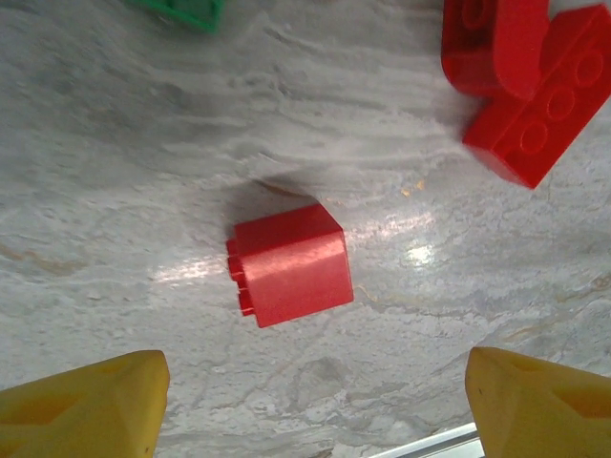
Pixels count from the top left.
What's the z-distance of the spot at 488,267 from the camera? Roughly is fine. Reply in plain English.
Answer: Measured from the camera, the spot at 488,267 is 8 in away.
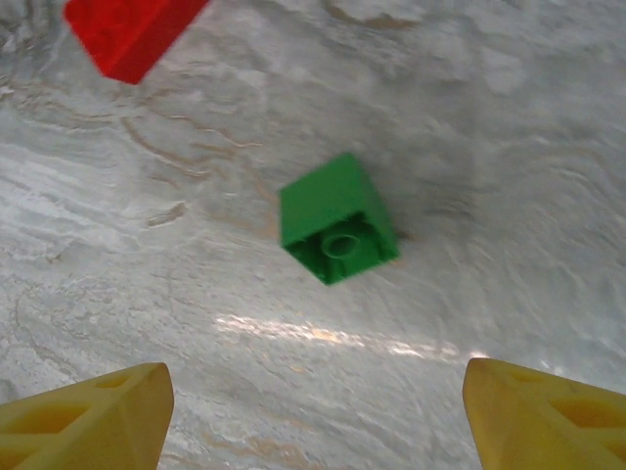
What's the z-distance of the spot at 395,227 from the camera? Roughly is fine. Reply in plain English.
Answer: Measured from the camera, the spot at 395,227 is 6 in away.
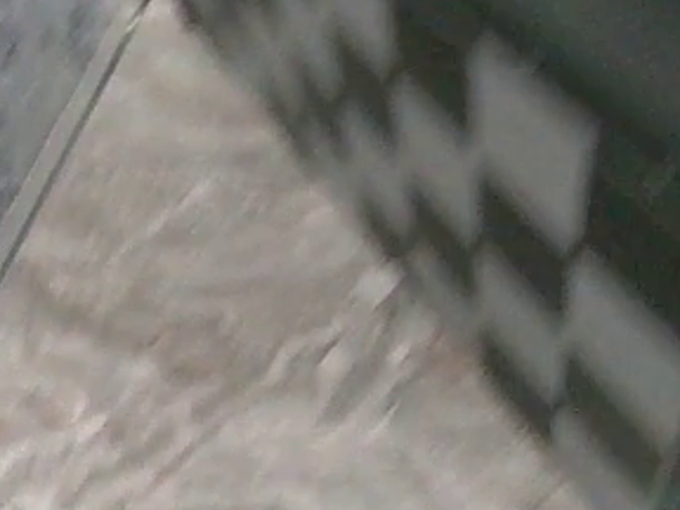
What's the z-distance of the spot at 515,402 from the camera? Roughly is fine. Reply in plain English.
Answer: Measured from the camera, the spot at 515,402 is 13 in away.
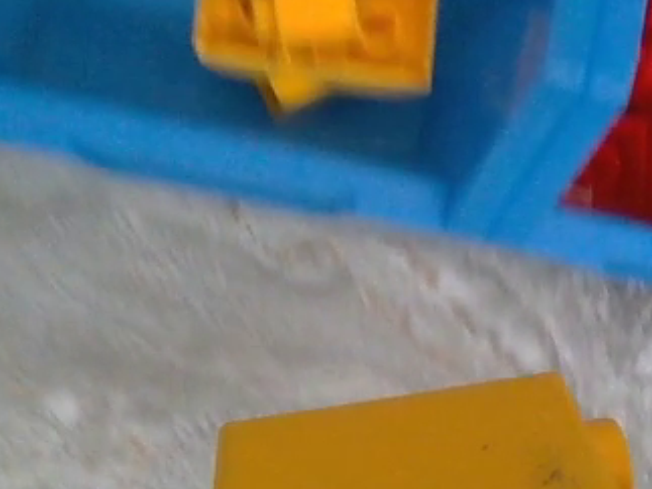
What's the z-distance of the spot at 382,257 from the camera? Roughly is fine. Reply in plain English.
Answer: Measured from the camera, the spot at 382,257 is 11 in away.
